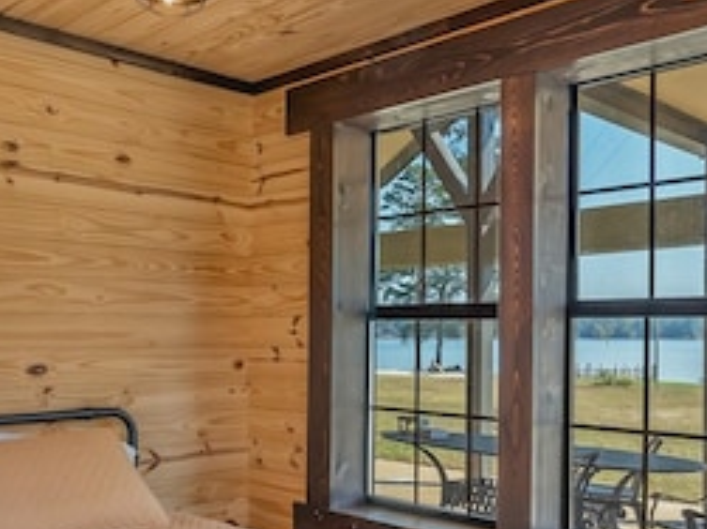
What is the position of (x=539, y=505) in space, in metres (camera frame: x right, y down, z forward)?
(0.57, 0.74, 2.47)

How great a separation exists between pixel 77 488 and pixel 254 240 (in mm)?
1457

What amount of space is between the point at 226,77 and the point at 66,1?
0.82 meters

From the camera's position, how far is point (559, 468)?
8.38 ft

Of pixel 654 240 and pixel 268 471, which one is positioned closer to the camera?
pixel 654 240

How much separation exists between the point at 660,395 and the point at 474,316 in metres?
0.68

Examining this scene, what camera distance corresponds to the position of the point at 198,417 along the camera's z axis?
3244 mm

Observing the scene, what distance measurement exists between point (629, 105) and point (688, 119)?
0.20 metres

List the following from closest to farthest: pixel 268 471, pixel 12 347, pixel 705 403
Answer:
pixel 705 403, pixel 12 347, pixel 268 471

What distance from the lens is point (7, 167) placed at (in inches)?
111

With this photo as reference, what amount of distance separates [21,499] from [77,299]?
96 centimetres

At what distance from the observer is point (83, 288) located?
9.73 feet

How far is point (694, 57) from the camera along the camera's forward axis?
2.41m

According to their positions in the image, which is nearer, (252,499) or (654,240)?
(654,240)

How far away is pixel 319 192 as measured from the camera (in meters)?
3.17

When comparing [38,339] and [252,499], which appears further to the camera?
[252,499]

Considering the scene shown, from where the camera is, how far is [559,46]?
2486mm

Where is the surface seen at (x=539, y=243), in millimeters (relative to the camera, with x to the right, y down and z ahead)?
(565, -54, 2537)

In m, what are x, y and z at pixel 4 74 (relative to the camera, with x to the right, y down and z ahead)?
(-1.17, -0.62, 2.85)

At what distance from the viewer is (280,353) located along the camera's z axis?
10.8 feet

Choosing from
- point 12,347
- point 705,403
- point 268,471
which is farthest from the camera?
point 268,471

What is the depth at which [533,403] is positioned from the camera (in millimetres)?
2480

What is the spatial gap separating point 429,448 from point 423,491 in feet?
0.53
